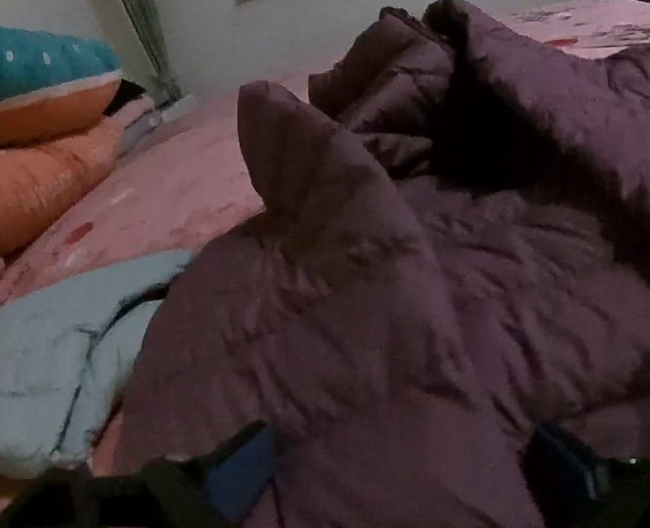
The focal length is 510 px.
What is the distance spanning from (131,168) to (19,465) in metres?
0.897

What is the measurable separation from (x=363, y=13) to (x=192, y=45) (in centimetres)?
88.1

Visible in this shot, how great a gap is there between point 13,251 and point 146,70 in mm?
1884

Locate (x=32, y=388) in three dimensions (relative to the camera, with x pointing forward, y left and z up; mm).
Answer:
(292, 201, -76)

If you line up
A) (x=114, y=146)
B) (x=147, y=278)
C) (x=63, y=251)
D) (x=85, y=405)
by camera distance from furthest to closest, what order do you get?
(x=114, y=146) → (x=63, y=251) → (x=147, y=278) → (x=85, y=405)

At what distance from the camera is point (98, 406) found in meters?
0.299

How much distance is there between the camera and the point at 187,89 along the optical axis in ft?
8.184

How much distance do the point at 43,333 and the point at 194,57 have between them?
95.09 inches

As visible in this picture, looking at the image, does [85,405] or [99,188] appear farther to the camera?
[99,188]

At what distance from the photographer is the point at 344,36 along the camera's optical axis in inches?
91.56

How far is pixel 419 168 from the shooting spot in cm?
34.9

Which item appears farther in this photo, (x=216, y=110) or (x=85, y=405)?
(x=216, y=110)

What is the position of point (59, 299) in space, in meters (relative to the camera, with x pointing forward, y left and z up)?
(0.392, 0.231, -0.024)

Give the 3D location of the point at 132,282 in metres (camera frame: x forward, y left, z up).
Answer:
(0.402, 0.162, -0.013)

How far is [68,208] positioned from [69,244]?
0.917ft

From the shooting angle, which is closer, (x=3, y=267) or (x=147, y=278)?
(x=147, y=278)

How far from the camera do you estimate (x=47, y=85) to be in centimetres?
82.4

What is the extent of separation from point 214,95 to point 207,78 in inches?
3.79

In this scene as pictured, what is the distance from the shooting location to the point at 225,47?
2399mm

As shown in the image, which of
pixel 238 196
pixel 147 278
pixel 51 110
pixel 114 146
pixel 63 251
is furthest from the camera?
pixel 114 146

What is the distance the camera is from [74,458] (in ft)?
0.871

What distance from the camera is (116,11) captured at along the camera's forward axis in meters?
2.241

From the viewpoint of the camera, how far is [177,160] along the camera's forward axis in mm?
905
